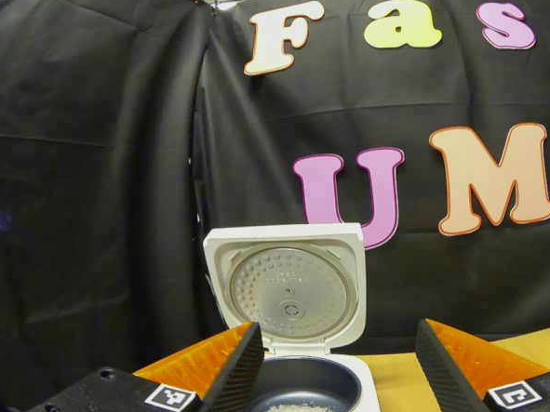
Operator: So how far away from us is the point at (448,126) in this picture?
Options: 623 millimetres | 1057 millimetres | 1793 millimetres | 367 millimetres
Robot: 623 millimetres
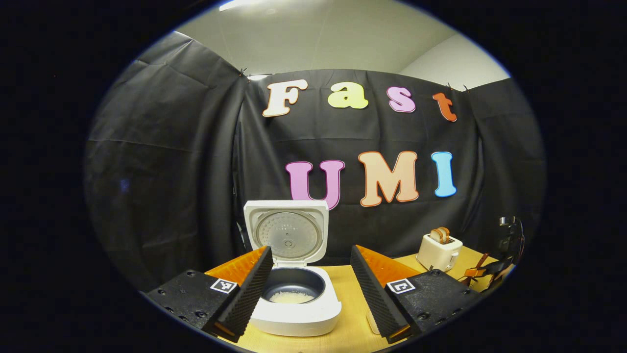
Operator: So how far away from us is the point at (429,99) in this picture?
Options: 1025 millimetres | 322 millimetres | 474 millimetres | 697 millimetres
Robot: 697 millimetres
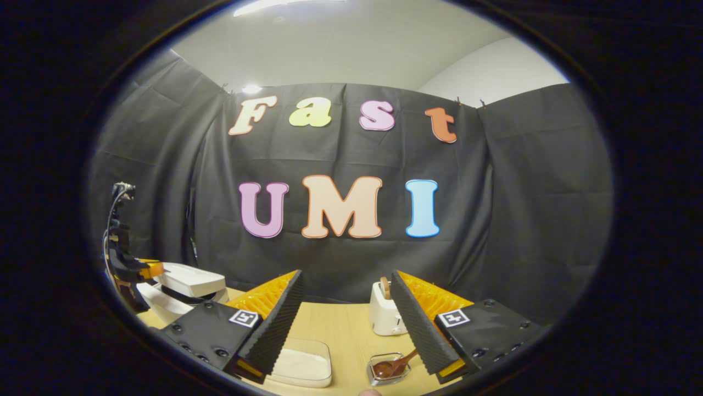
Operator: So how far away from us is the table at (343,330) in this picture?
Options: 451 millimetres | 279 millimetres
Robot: 451 millimetres
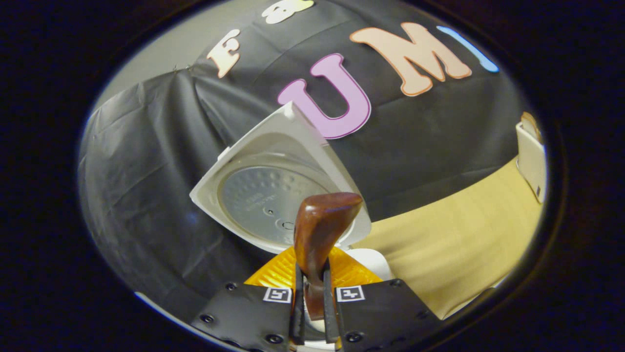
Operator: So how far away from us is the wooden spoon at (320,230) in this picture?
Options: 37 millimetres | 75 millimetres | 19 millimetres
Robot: 75 millimetres
